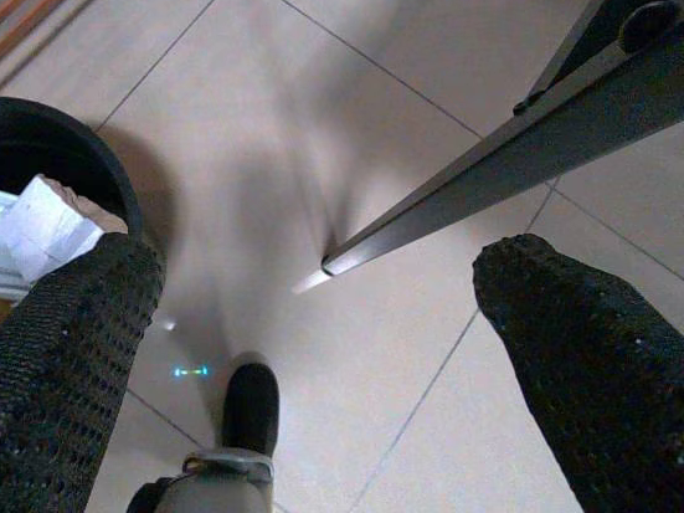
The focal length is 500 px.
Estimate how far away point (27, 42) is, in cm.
72.4
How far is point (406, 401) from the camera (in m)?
0.646
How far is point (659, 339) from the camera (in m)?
0.061
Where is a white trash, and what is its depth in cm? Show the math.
Position in the image: (15, 232)
Endpoints: (12, 261), (70, 205)
Size in the image = √((70 - 12)² + (261 - 205)²) = 81 px
Physical size ≈ 8.7 cm
Depth = focal length · physical size / size in the image = 500 · 8.7 / 81 = 53.7 cm
